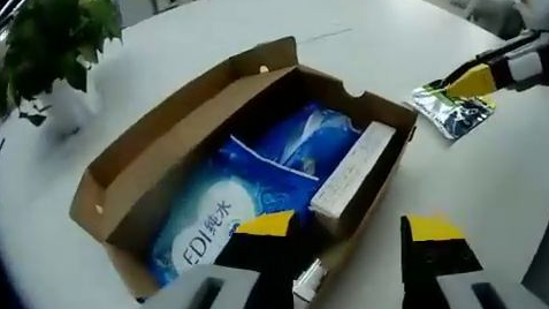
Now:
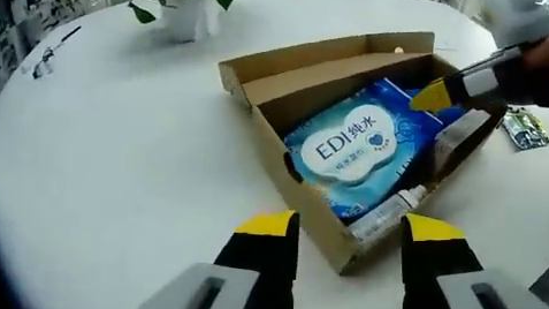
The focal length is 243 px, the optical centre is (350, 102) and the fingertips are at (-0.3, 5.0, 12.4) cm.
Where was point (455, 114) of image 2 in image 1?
[342, 149]
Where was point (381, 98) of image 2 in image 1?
[233, 167]
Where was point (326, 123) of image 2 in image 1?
[184, 221]
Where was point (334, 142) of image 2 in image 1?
[196, 245]
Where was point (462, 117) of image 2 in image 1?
[353, 146]
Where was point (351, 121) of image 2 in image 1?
[205, 213]
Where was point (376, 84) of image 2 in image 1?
[222, 151]
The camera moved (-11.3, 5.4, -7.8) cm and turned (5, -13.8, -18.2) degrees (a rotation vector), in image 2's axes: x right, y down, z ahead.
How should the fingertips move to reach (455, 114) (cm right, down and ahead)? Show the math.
Same point in image 1: (342, 149)
Lens distortion: too large to triangulate
Estimated depth ≈ 30.2 cm
Right of the camera ≈ 13.9 cm
Down from the camera ≈ 1.6 cm
From the fingertips = (right, down, depth) - fingertips = (13.9, 1.6, 30.2) - (-0.3, 5.0, 12.4) = (14.2, -3.4, 17.8) cm
Would closing now pinch that exact spot? no
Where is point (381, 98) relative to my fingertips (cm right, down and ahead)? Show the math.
Same point in image 1: (233, 167)
Lens distortion: too large to triangulate
Estimated depth ≈ 29.7 cm
Right of the camera = (x - centre x) × depth / focal length = (381 - 350) × 29.7 / 243 = 3.8 cm
Down from the camera = (y - centre y) × depth / focal length = (98 - 102) × 29.7 / 243 = -0.5 cm
From the fingertips = (right, down, depth) - fingertips = (3.8, -0.5, 29.7) - (-0.3, 5.0, 12.4) = (4.1, -5.5, 17.3) cm
Would closing now pinch that exact spot? no
